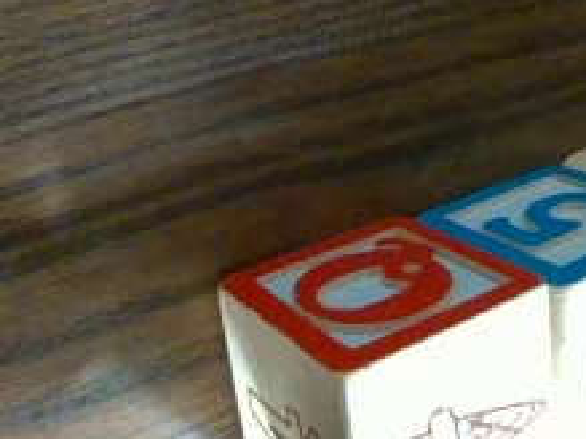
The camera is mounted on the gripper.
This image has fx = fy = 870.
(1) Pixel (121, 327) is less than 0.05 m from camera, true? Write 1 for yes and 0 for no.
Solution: 0
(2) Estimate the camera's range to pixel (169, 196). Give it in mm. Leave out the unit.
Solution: 107
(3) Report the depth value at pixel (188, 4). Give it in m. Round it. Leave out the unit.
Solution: 0.10
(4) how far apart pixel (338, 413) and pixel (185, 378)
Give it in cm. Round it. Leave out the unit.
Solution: 3
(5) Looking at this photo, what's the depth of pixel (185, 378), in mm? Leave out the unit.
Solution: 115
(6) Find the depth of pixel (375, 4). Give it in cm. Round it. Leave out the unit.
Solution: 11
